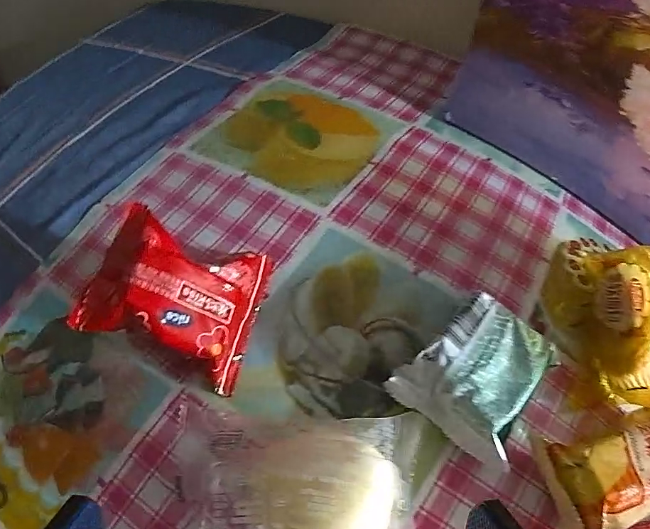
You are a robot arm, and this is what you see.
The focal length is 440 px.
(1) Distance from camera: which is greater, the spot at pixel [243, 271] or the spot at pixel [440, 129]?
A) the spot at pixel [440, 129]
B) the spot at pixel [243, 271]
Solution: A)
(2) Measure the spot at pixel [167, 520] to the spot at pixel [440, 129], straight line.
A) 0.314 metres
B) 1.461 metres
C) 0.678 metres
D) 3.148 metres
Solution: A)
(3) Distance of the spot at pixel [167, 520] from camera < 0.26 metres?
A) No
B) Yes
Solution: B)
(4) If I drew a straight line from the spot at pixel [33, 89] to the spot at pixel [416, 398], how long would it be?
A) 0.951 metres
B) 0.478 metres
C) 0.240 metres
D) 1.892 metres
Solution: B)
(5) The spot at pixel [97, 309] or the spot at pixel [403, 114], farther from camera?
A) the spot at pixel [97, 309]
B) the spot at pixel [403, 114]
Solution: B)
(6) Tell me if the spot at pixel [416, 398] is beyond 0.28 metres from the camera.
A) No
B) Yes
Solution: A)
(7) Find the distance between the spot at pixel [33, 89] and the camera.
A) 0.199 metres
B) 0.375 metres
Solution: B)
